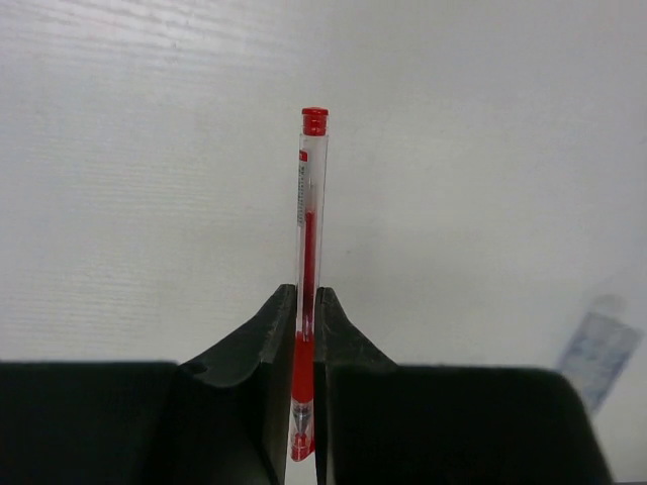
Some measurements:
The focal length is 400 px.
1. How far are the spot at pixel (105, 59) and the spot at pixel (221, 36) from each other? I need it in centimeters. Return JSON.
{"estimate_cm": 6.0}
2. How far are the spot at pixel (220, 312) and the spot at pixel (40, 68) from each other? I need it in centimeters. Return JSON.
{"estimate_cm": 16.0}
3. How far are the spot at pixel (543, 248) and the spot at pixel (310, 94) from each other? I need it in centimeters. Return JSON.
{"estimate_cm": 19.1}
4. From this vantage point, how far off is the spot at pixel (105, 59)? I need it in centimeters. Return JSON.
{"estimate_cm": 20.0}
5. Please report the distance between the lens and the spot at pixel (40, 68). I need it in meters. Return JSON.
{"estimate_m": 0.196}
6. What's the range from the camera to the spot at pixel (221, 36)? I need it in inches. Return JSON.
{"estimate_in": 8.1}
